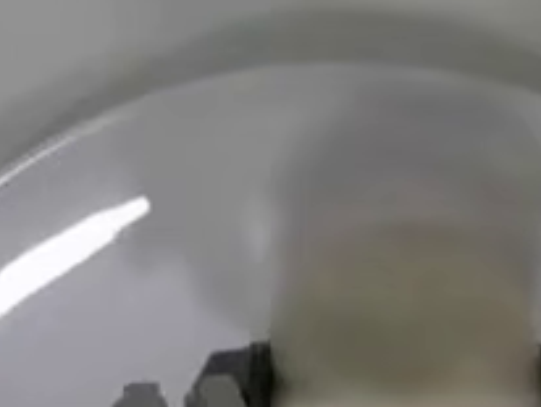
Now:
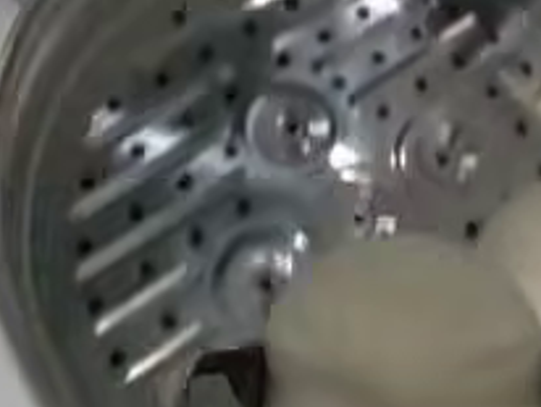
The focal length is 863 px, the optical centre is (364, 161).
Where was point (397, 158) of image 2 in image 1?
out of view
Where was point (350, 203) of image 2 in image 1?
out of view
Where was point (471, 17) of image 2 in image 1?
out of view
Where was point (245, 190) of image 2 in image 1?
out of view
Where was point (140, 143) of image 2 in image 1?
out of view
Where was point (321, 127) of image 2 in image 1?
out of view
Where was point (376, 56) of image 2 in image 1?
out of view
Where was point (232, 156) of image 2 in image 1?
out of view
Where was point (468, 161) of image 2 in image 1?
out of view
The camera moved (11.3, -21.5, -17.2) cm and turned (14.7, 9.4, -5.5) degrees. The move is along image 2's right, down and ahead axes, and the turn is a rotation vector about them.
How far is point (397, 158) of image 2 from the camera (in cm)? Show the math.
In image 1: out of view, so can't triangulate
Estimated depth ≈ 39.9 cm
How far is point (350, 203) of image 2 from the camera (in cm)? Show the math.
In image 1: out of view, so can't triangulate
Estimated depth ≈ 38.9 cm
